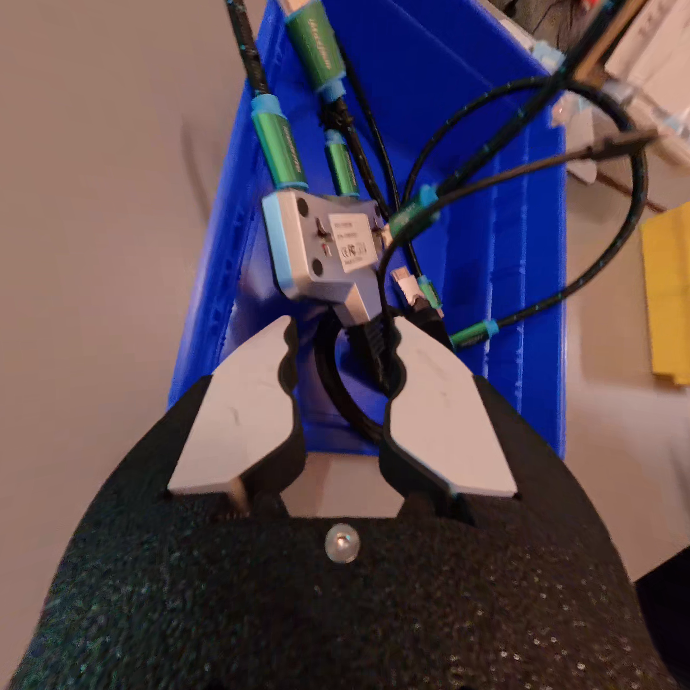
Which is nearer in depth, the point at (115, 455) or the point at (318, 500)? The point at (115, 455).
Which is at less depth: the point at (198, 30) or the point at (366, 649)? The point at (366, 649).
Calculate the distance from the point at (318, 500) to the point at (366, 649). 18.8cm.
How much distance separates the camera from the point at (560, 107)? 41.2cm.
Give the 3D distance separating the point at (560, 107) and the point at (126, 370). 61.0cm.
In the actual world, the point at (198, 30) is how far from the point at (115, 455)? 29.6cm.
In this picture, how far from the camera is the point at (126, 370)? 17.0cm.
